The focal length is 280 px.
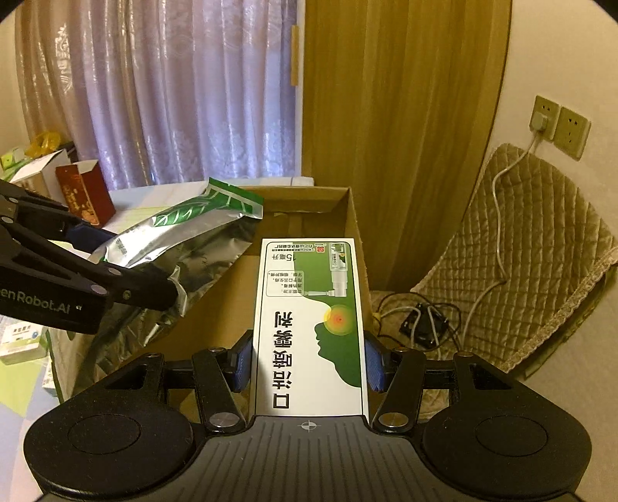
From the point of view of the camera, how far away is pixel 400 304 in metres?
0.808

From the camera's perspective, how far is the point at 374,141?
62.9 centimetres

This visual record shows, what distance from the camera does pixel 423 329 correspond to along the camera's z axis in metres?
0.723

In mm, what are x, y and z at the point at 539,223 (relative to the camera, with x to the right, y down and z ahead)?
(443, -85, 417)

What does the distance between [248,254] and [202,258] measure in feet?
1.012

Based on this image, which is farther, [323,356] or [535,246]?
[535,246]

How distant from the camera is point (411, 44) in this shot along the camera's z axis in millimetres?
462

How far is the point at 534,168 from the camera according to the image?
0.425 metres

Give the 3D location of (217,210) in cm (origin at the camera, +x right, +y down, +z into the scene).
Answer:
(-5.5, -3.5, 16.9)

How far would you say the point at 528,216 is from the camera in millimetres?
447

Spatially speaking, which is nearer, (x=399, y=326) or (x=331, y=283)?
(x=331, y=283)

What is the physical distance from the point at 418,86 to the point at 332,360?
0.662m

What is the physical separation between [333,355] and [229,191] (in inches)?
4.92

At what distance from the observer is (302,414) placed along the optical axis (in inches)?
4.12

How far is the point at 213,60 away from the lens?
1.091 metres

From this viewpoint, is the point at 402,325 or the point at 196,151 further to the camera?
the point at 196,151

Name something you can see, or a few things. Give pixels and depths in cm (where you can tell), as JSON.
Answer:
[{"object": "dark red box", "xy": [85, 193], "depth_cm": 46.9}, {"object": "cardboard box", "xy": [348, 228]}]

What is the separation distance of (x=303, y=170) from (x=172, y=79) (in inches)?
41.92
